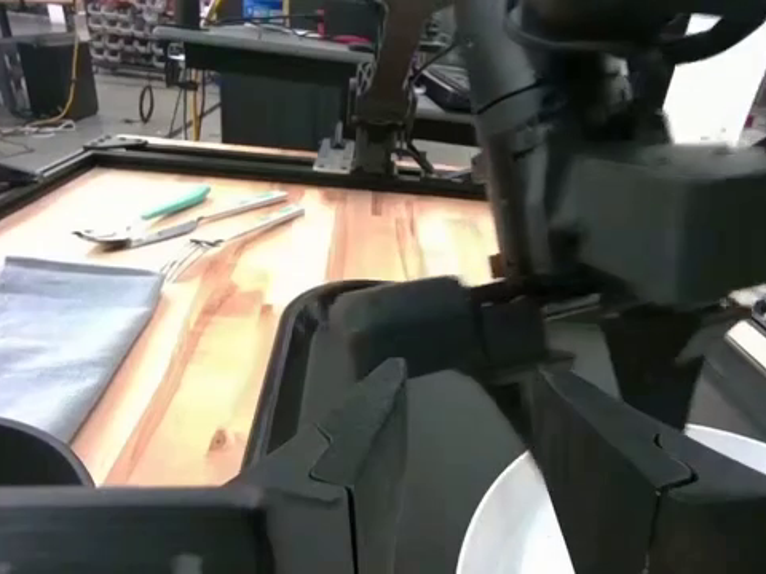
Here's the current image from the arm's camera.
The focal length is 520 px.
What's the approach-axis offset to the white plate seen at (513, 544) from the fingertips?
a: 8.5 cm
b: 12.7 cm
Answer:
a: 8.5 cm
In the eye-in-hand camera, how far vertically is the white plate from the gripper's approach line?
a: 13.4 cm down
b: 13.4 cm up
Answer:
a: 13.4 cm down
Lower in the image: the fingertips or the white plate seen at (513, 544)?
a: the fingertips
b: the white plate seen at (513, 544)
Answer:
b: the white plate seen at (513, 544)
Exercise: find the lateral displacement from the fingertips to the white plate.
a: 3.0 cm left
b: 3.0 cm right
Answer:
b: 3.0 cm right
